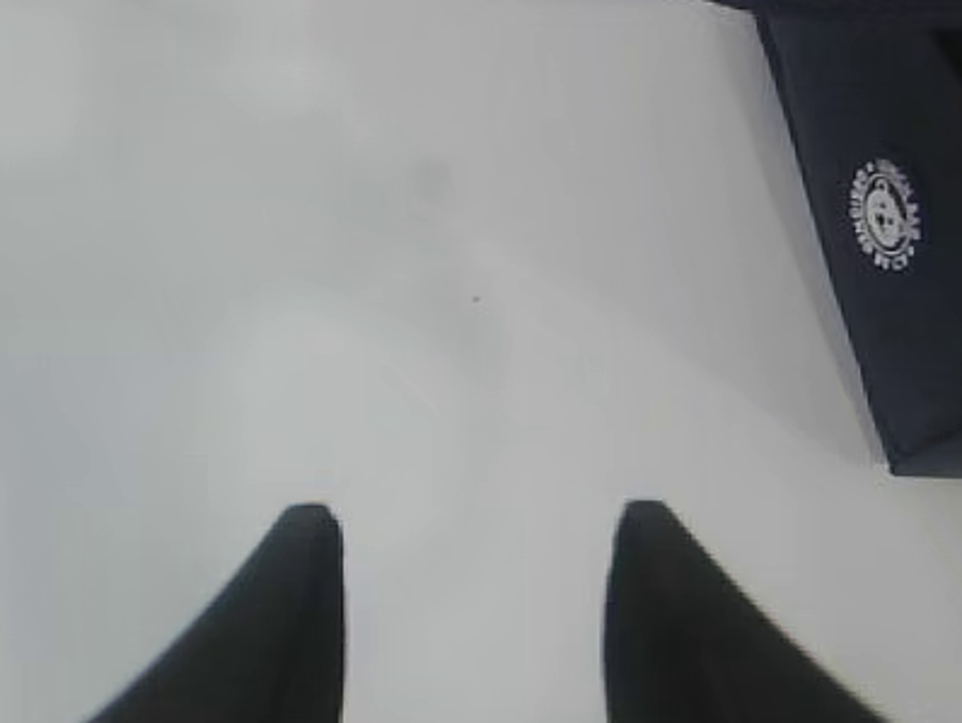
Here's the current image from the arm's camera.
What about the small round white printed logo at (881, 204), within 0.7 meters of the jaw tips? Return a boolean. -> true
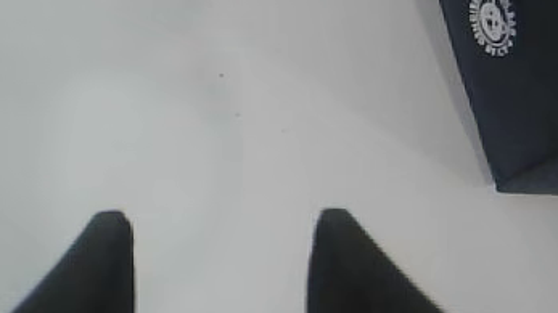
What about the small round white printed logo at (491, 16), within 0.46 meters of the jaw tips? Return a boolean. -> true
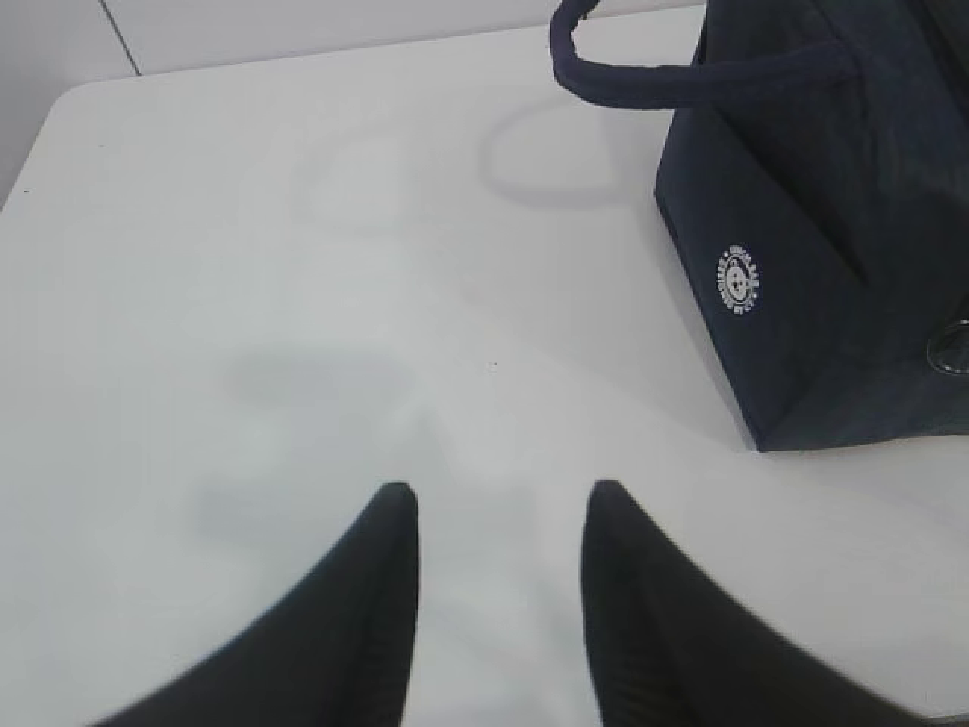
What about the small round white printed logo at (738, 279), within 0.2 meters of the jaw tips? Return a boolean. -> false
